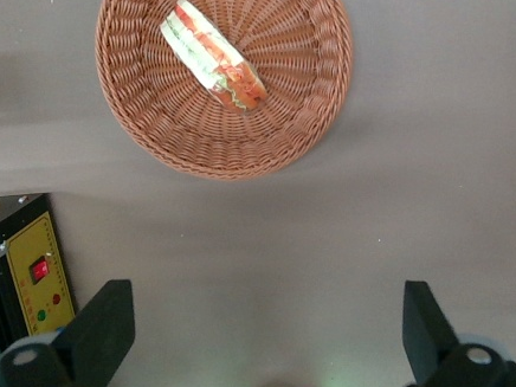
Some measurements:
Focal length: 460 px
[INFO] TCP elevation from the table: 17.2 inches
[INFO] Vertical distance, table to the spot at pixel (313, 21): 0.6 inches
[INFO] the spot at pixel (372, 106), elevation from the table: 0.0 inches
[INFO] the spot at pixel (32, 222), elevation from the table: 1.8 inches
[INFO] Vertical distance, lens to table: 23.0 inches
